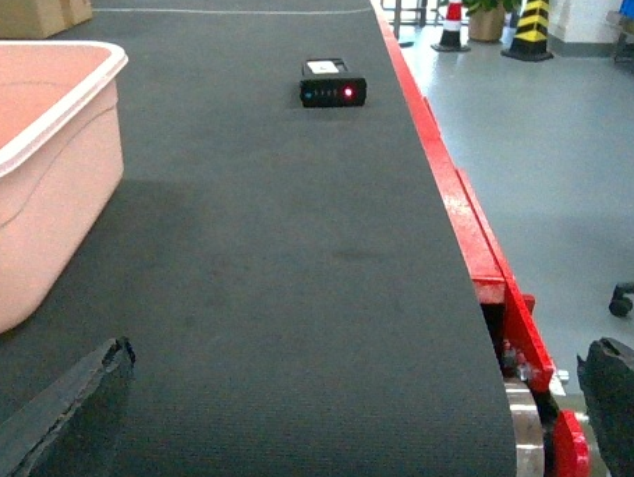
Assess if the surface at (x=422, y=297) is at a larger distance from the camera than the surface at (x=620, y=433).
Yes
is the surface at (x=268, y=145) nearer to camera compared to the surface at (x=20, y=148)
No
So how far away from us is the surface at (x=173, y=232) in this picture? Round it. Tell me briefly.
Approximately 21 in.
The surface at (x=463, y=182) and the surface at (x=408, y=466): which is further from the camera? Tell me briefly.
It's the surface at (x=463, y=182).
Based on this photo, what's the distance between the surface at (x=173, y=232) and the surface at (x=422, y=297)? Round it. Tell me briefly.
Estimated: 10 in.
